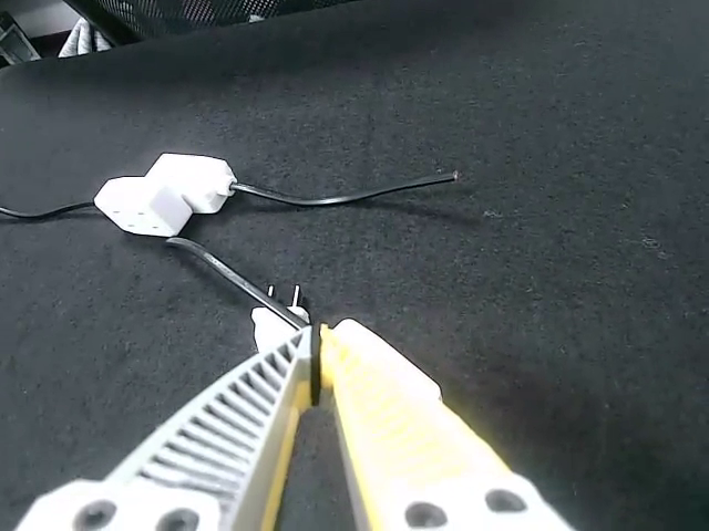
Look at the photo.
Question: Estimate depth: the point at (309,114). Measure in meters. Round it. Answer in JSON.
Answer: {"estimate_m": 0.32}

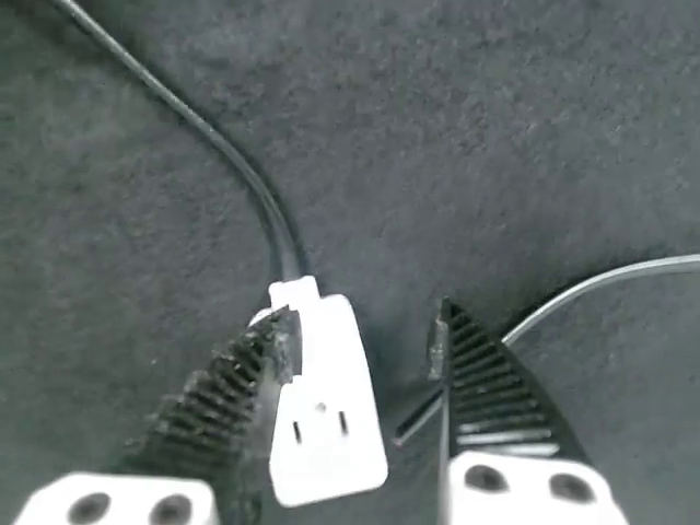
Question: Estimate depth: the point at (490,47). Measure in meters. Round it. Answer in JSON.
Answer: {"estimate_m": 0.12}

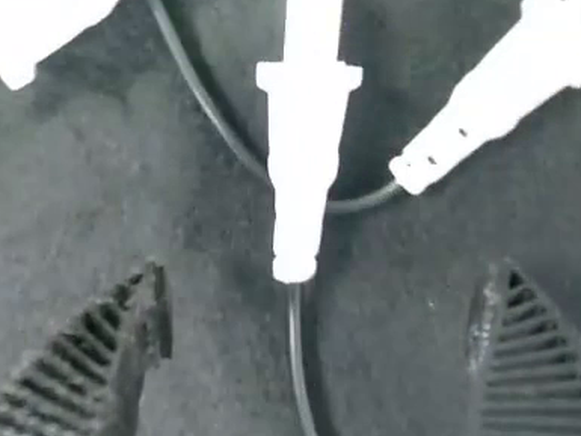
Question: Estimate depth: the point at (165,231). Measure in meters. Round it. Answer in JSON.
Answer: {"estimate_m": 0.13}

